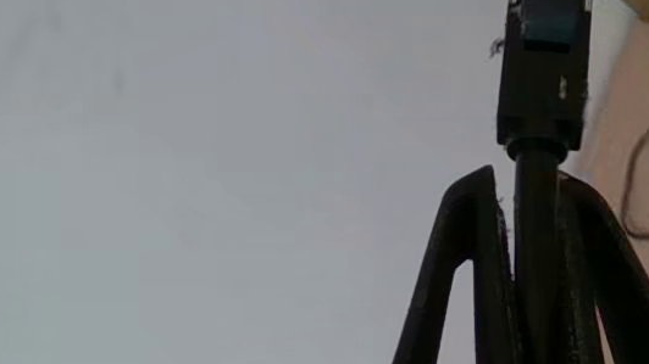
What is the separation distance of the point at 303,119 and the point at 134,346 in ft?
0.623

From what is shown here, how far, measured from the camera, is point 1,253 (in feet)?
1.535

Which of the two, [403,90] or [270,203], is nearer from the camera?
[270,203]

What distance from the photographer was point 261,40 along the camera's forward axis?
22.38 inches

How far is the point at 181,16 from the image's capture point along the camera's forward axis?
1.797 feet

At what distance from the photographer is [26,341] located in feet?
1.518

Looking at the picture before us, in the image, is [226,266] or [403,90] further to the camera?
[403,90]

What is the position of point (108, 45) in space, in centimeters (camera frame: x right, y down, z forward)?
(-13.0, -8.3, 52.1)

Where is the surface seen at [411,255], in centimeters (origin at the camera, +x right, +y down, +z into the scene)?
(6.6, 5.5, 58.6)

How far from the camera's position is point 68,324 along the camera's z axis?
18.63 inches

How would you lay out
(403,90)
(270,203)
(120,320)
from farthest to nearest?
(403,90) → (270,203) → (120,320)

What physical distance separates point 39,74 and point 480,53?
33.7 centimetres

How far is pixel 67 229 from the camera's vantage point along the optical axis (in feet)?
1.593

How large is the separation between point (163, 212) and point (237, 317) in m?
0.080

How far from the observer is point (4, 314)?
46.1 centimetres

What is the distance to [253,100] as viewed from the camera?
556 mm

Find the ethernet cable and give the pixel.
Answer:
[538,184]

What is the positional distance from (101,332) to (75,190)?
3.31 inches
